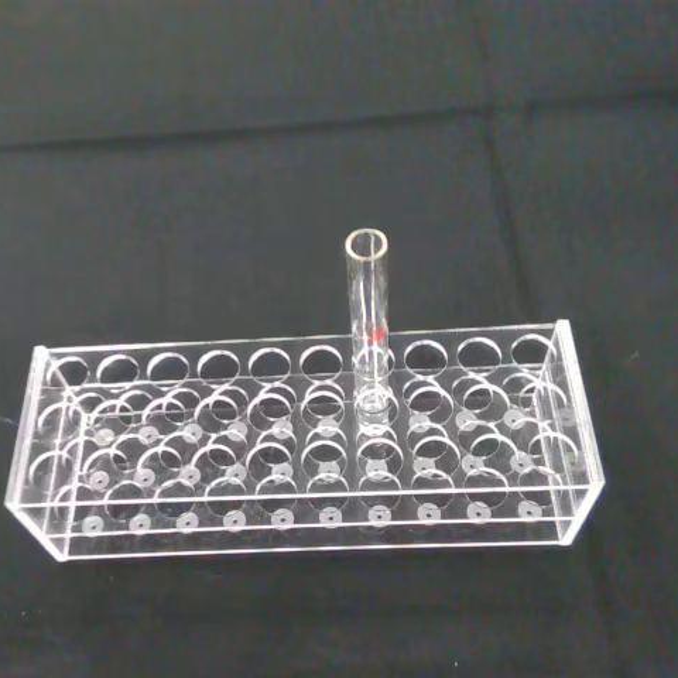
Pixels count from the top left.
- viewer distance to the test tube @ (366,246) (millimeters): 337
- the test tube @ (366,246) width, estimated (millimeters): 15
